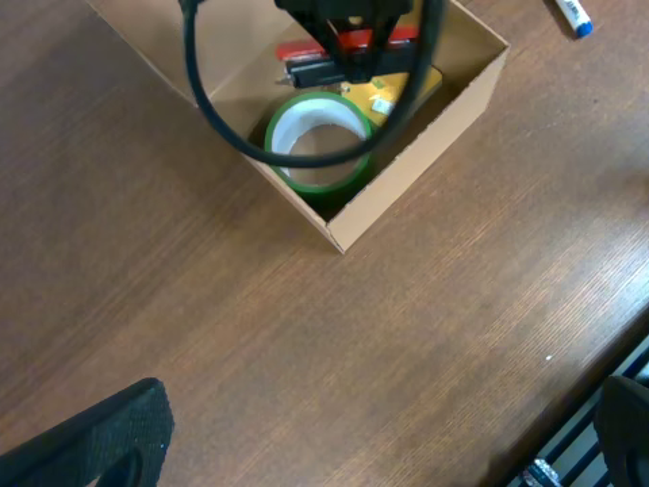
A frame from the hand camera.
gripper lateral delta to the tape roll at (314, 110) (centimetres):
left: 6.6
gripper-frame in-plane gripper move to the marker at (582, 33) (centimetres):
right: 18.6, up: 7.0
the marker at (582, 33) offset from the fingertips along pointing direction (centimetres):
39.9
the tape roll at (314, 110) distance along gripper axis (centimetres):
32.7
